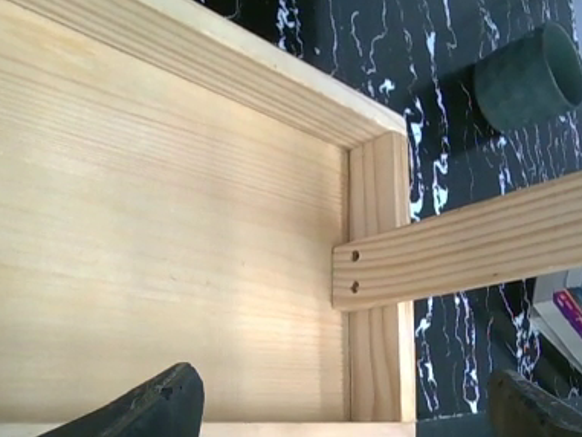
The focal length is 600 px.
What's the actual width across the dark cup at column 530, row 81 (cm)? Digits only. 11.3
distance from camera to the dark cup at column 530, row 81 (cm)? Digits only. 57.8
How far apart, point to point, are the wooden tray at column 113, row 191 and the dark cup at column 530, row 81 (cm)? Digits only. 42.8
